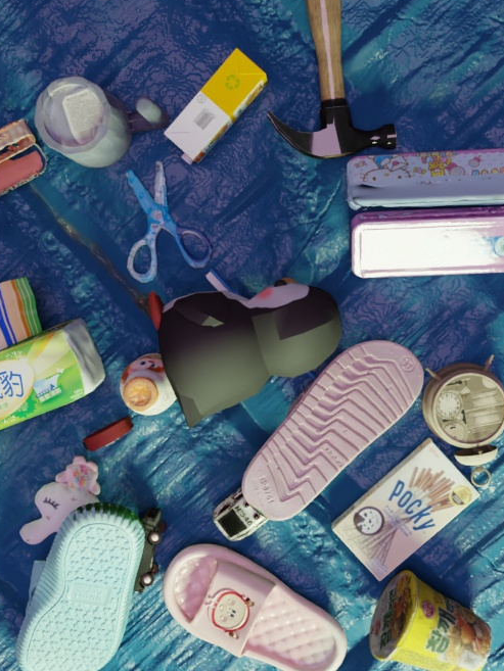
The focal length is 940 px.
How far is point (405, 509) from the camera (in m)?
1.027
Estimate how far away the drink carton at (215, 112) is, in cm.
99.5
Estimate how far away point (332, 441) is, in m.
0.986
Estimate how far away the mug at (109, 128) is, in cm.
97.9
